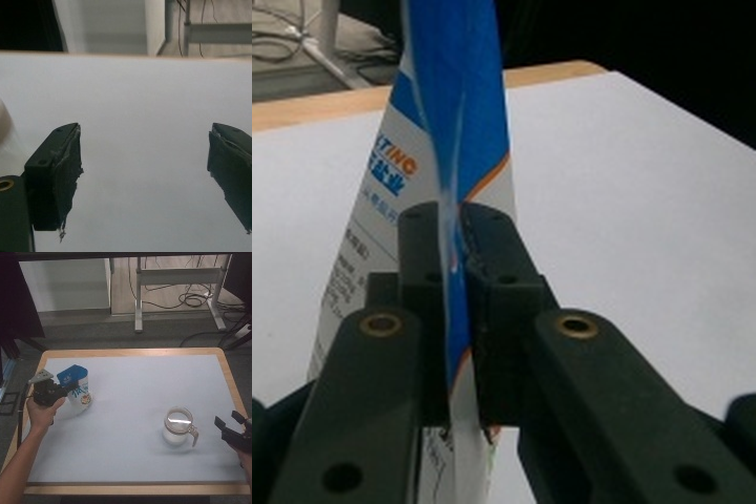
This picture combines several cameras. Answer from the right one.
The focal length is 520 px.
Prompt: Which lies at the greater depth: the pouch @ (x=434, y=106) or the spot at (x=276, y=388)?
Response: The spot at (x=276, y=388) is farther.

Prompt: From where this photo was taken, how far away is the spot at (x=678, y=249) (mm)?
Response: 387 mm.

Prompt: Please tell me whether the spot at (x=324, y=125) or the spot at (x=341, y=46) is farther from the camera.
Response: The spot at (x=341, y=46).

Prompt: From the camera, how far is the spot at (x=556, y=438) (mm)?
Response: Maybe 75 mm.

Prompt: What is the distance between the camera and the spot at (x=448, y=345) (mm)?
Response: About 83 mm from the camera.

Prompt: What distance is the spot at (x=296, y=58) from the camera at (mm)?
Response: Maybe 1880 mm.

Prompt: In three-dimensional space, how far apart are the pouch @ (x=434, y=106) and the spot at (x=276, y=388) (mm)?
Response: About 171 mm, straight-line.

